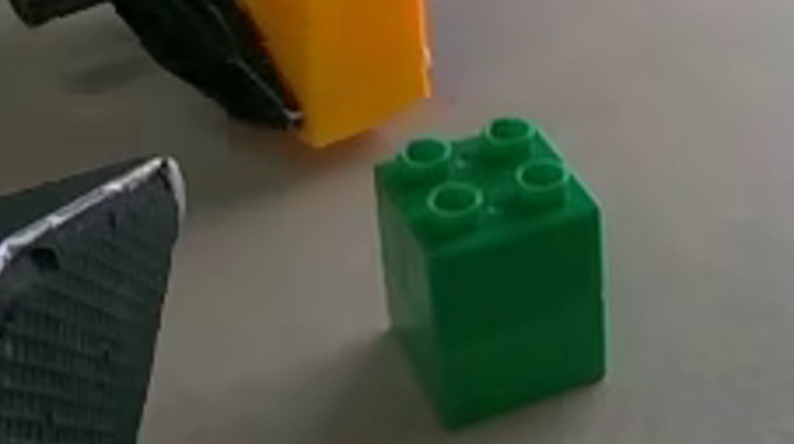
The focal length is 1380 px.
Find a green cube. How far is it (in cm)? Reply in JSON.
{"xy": [487, 225], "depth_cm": 22.7}
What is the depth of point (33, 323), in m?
0.076
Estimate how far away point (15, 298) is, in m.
0.075
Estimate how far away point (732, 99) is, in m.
0.320
